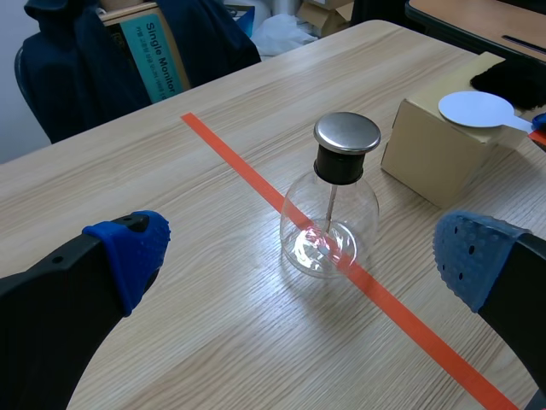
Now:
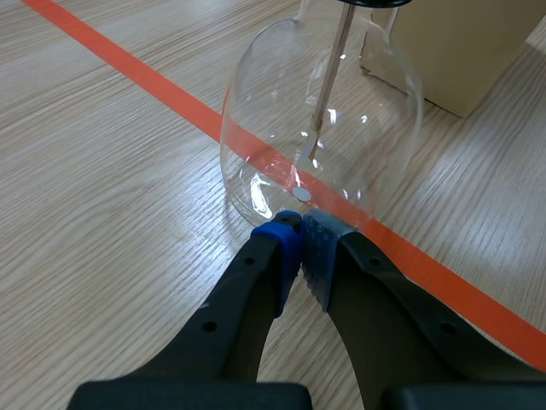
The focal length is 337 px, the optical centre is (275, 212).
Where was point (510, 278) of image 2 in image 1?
[439, 313]
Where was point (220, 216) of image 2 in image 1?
[277, 257]
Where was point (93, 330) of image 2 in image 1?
[212, 304]
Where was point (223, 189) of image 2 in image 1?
[280, 243]
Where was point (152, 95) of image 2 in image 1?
[248, 183]
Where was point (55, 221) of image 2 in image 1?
[197, 250]
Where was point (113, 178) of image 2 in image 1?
[225, 231]
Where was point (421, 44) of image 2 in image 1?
[413, 163]
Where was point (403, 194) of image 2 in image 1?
[385, 256]
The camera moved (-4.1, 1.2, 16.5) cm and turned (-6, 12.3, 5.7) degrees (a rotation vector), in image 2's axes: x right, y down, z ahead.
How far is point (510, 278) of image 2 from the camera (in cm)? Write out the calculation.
In image 1: (439, 313)
Lens distortion: small
With the camera's turn undone = (439, 313) rotated by (6, -12.3, -5.7) degrees = (361, 258)
Parallax in x = 361 - 510 = -149 px
Pixels from centre = 361 - 275 = 86 px
Depth = (focal length * move right - pixels from centre * move ahead) / parallax = (337 * (-4.1) - 86 * 16.5) / (-149) = (-1381.7 - 1419) / (-149) = -2800.7 / (-149) = 18.8 cm
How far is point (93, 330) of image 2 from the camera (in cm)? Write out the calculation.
In image 1: (212, 304)
Lens distortion: small
With the camera's turn undone = (212, 304) rotated by (6, -12.3, -5.7) degrees = (144, 281)
Parallax in x = 144 - 93 = 51 px
Pixels from centre = 144 - 275 = -131 px
Depth = (focal length * move right - pixels from centre * move ahead) / parallax = (337 * (-4.1) - (-131) * 16.5) / 51 = (-1381.7 - (-2161.5)) / 51 = 779.8 / 51 = 15.3 cm
